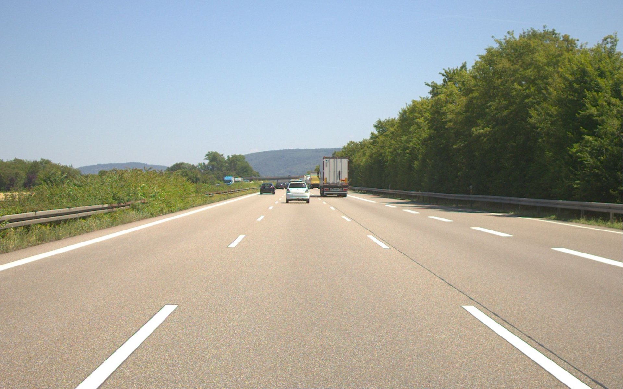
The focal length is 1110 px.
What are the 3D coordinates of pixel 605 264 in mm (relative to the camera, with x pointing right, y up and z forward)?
(5575, -1376, 20924)

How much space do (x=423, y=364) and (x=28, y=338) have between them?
3.93m

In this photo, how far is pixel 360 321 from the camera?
480 inches

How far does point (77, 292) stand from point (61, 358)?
5.78 m

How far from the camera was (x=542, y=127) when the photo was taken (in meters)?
56.0

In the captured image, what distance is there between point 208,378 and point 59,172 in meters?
30.5

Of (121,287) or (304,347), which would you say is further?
(121,287)

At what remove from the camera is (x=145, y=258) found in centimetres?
2175

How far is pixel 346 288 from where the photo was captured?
1600 cm

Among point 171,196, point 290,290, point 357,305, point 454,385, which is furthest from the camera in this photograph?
point 171,196

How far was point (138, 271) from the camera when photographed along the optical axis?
18.6 metres

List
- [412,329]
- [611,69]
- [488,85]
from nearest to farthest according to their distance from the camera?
1. [412,329]
2. [611,69]
3. [488,85]

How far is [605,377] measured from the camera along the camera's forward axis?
28.7 feet

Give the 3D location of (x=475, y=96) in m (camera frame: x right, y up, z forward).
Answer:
(10.05, 5.71, 67.50)

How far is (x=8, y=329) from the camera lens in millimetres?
11349

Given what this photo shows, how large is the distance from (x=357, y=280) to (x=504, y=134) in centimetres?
4154

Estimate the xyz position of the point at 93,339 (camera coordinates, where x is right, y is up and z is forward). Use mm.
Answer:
(-2064, -1422, 10654)

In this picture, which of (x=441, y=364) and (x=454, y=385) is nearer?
(x=454, y=385)

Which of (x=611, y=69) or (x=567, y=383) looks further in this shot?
(x=611, y=69)

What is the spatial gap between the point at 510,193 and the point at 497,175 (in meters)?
6.61

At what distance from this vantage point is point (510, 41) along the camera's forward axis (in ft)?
205

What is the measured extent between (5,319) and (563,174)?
41.1 m

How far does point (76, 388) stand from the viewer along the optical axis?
810 cm
